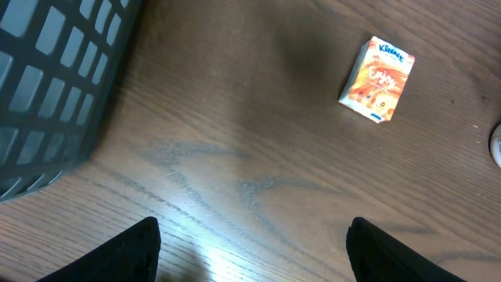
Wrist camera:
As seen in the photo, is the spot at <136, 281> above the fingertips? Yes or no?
no
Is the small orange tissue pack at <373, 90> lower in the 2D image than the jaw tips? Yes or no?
no
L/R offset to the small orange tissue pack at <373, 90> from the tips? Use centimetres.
11.8 centimetres right
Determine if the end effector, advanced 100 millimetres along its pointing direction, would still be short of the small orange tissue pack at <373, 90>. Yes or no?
yes
